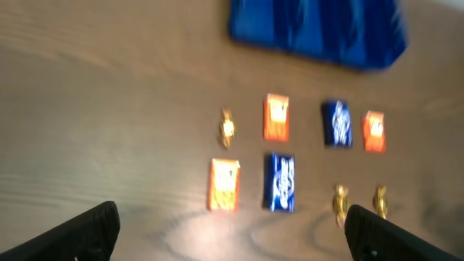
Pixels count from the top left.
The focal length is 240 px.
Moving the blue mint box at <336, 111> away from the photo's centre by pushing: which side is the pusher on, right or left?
Left.
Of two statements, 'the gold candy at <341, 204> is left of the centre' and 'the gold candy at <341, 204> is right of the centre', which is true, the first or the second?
The second.
